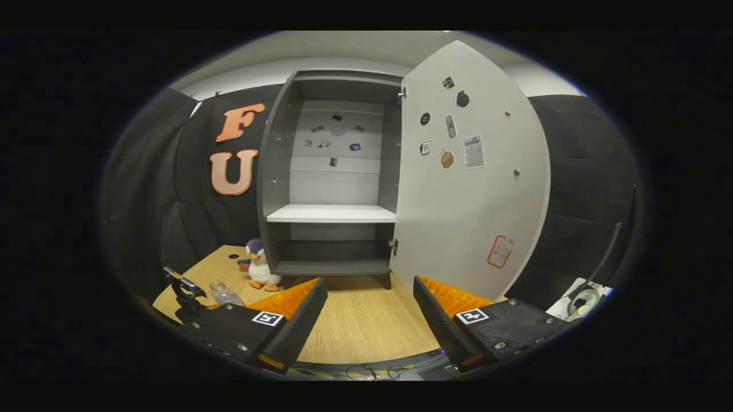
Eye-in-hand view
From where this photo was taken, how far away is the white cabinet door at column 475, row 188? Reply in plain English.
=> It's 232 millimetres away.
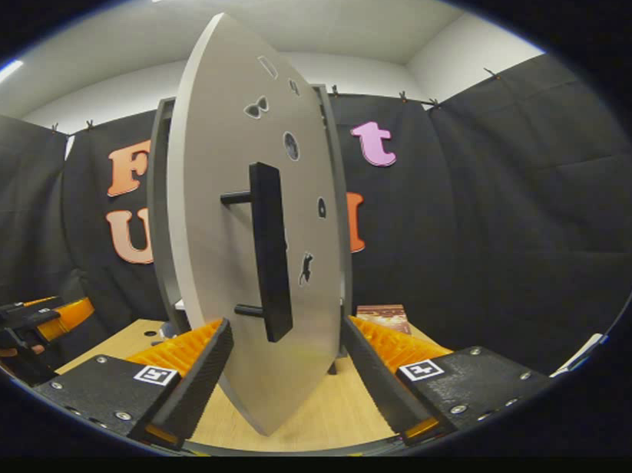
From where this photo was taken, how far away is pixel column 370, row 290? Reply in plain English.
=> It's 1255 millimetres away.
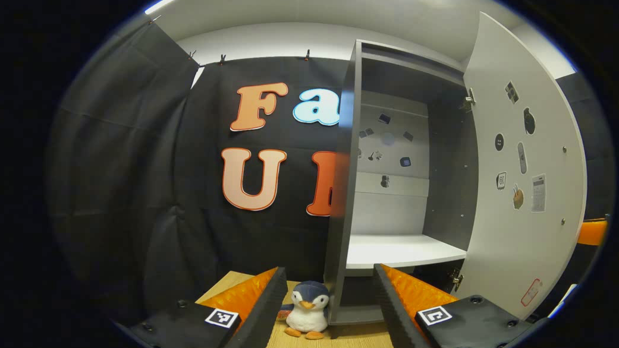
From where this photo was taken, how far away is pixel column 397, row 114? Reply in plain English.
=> It's 666 millimetres away.
